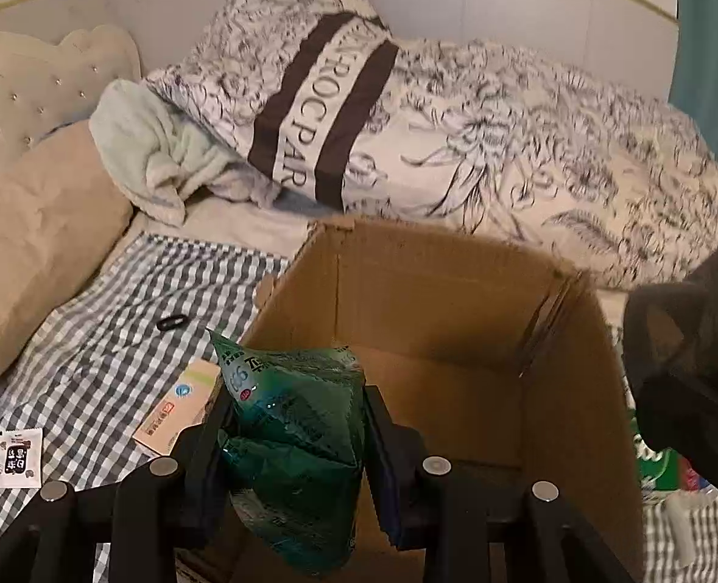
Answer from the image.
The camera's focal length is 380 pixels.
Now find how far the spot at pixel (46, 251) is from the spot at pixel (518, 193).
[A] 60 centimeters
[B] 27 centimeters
A
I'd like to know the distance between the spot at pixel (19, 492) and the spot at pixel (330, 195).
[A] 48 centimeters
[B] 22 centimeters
A
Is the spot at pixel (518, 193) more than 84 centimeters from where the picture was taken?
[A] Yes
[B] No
B
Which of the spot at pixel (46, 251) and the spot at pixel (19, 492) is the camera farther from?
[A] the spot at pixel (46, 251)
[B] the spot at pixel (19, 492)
A
